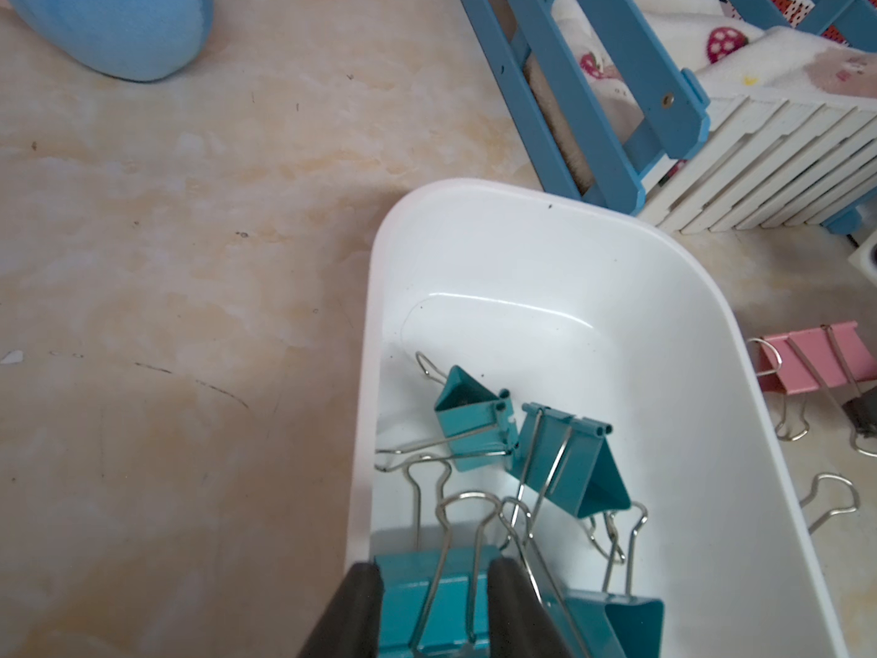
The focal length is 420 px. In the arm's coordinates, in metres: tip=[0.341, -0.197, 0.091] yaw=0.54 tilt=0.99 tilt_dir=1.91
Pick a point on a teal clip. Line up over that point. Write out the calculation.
Teal clip: pixel (435, 626)
Going straight down, the gripper lands at: (380, 585)
Offset right in the image ≈ 0.023 m
Offset up in the image ≈ -0.013 m
Image right, in the arm's axes = (cos(yaw), sin(yaw)) = (cos(0.54), sin(0.54)) = (0.858, 0.514)
Image up, in the arm's axes = (-sin(yaw), cos(yaw)) = (-0.514, 0.858)
Move = offset right · image right + offset up · image up = 0.023 · (0.858, 0.514) + (-0.013) · (-0.514, 0.858) = (0.026, 0.001) m
New position = tip + move = (0.341, -0.197) + (0.026, 0.001) = (0.367, -0.196) m
Distance to move = √(0.026² + 0.001²) = 0.026 m
Lined up before moving (within 0.02 m)? 0.026 ≥ 0.02, so no
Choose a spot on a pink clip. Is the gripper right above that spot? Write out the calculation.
Pink clip: pixel (820, 365)
Going straight down, the gripper lands at: (380, 585)
Offset right in the image ≈ 0.241 m
Offset up in the image ≈ 0.100 m
Image right, in the arm's axes = (cos(yaw), sin(yaw)) = (cos(0.54), sin(0.54)) = (0.858, 0.514)
Image up, in the arm's axes = (-sin(yaw), cos(yaw)) = (-0.514, 0.858)
Move = offset right · image right + offset up · image up = 0.241 · (0.858, 0.514) + 0.100 · (-0.514, 0.858) = (0.155, 0.210) m
New position = tip + move = (0.341, -0.197) + (0.155, 0.210) = (0.496, 0.013) m
Distance to move = √(0.155² + 0.210²) = 0.261 m
Lined up (within 0.02 m)? 0.261 ≥ 0.02, so no
